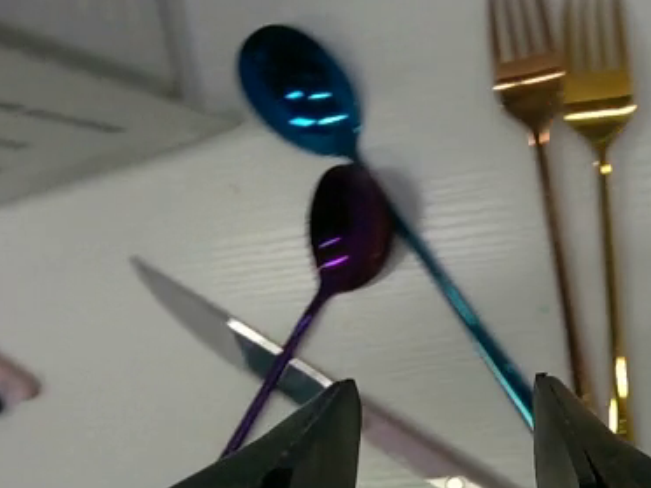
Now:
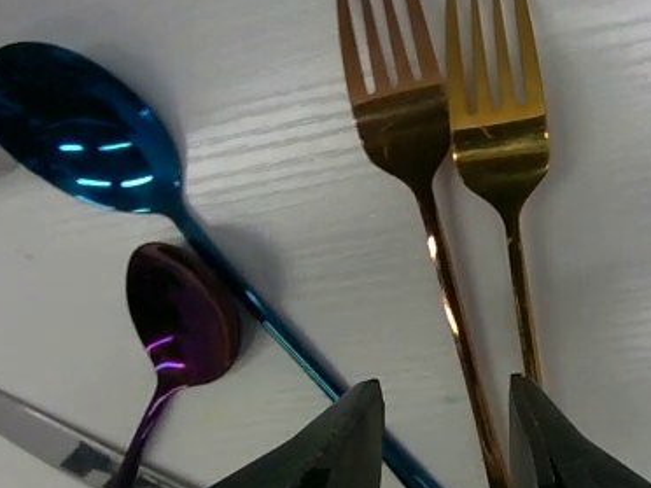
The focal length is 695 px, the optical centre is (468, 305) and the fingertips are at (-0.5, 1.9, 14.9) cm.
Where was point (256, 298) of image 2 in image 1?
[401, 219]
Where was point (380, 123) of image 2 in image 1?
[512, 90]
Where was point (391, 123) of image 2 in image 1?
[519, 90]
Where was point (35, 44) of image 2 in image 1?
[282, 27]
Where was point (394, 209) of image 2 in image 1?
[514, 150]
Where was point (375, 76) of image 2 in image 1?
[510, 55]
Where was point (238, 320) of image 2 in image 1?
[385, 238]
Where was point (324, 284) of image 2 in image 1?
[455, 208]
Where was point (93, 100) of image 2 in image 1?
[312, 64]
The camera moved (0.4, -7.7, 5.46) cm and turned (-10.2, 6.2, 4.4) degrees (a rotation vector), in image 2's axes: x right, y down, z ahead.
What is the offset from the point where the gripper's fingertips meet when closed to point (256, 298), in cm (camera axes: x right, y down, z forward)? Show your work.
Same point in image 1: (401, 219)
Lens distortion: small
Without the rotation = (401, 219) rotated by (10.2, -6.2, -4.4) degrees = (308, 95)
Shift in y = 95 − 298 = -203 px
Pixels from centre = 95 − 305 = -210 px
Depth = (focal length × move down − pixels from centre × move ahead) / shift = (695 × (-7.7) − (-210) × 5.46) / (-203) = (-5351.5 − (-1146.6)) / (-203) = -4204.9 / (-203) = 20.7 cm
Right of the camera = (x − centre x) × depth / focal length = (256 − 468) × 20.7 / 695 = -6.3 cm
Down from the camera = (y − centre y) × depth / focal length = (298 − 305) × 20.7 / 695 = -0.2 cm
From the fingertips = (right, down, depth) − fingertips = (-6.3, -0.2, 20.7) − (-0.5, 1.9, 14.9) = (-5.8, -2.1, 5.8) cm
Would closing now pinch that exact spot? no
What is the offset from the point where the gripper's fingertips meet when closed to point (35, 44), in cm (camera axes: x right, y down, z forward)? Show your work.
Same point in image 1: (282, 27)
Lens distortion: small
Without the rotation = (282, 27) rotated by (10.2, -6.2, -4.4) degrees = (147, -123)
Shift in y = -123 − 44 = -167 px
Pixels from centre = -123 − 305 = -428 px
Depth = (focal length × move down − pixels from centre × move ahead) / shift = (695 × (-7.7) − (-428) × 5.46) / (-167) = (-5351.5 − (-2336.88)) / (-167) = -3014.62 / (-167) = 18.1 cm
Right of the camera ≈ -11.5 cm
Down from the camera ≈ -6.9 cm
From the fingertips = (right, down, depth) − fingertips = (-11.5, -6.9, 18.1) − (-0.5, 1.9, 14.9) = (-11.0, -8.8, 3.2) cm
Would closing now pinch that exact spot? no
